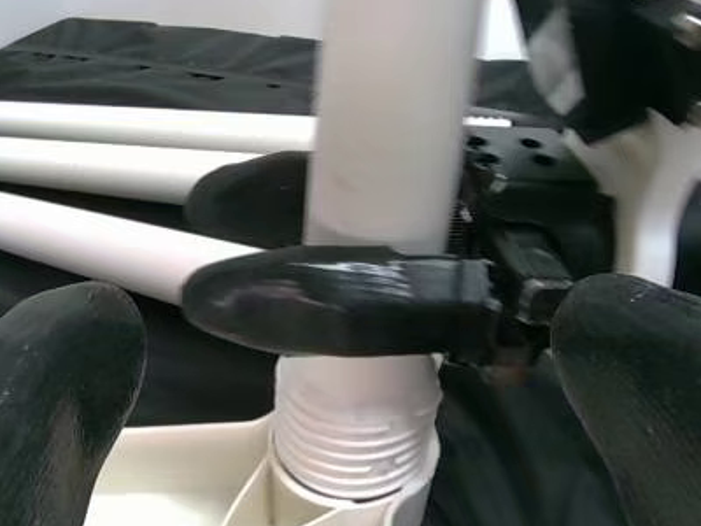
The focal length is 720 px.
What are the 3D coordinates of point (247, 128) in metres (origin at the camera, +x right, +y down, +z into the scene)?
(-0.060, -0.078, 0.413)

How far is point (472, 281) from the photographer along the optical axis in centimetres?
17.3

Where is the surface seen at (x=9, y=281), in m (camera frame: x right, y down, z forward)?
(-0.173, 0.009, 0.348)

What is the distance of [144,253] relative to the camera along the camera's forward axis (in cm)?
31.1

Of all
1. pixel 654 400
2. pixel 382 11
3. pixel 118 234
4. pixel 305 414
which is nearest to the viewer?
pixel 654 400

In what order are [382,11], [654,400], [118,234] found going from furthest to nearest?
[118,234] > [382,11] > [654,400]

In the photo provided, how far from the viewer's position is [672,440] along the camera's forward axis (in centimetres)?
7.8

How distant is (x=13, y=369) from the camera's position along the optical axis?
66 mm

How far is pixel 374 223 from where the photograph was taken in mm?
174

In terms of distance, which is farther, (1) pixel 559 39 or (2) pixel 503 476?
(2) pixel 503 476

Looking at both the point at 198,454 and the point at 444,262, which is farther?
the point at 198,454

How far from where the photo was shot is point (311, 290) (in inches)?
6.38

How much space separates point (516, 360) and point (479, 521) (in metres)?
0.094

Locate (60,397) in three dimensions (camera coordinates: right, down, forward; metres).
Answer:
(-0.029, 0.014, 0.069)

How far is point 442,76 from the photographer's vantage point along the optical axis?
0.161 metres

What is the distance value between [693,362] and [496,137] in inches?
5.52

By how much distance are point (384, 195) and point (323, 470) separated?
89mm

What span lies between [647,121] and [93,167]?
30.5 centimetres

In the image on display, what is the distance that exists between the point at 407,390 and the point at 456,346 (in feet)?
0.115

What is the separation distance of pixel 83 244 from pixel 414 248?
20.2cm

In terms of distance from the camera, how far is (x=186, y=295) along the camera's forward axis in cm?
17.2

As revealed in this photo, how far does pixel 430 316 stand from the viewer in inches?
6.64
